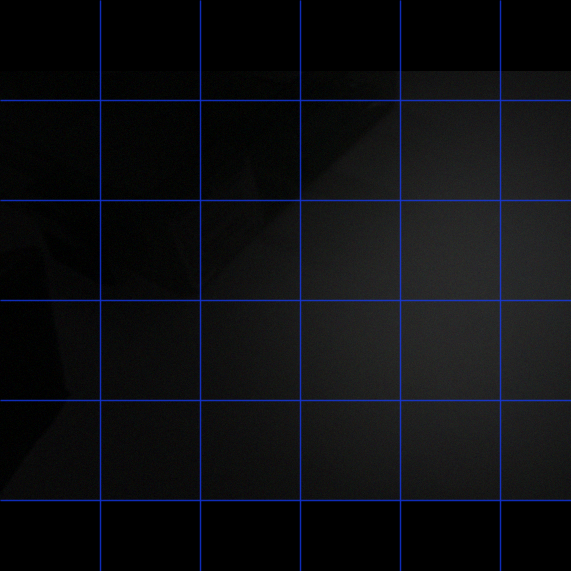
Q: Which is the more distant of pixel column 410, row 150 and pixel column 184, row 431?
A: I think pixel column 410, row 150.
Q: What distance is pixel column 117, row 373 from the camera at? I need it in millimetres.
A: 180 mm, roughly.
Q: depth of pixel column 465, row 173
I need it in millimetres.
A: That's 219 mm.
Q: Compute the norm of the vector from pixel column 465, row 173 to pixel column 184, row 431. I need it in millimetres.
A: Around 130 mm, point to point.
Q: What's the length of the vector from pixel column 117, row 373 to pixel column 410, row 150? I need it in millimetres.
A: approx 132 mm
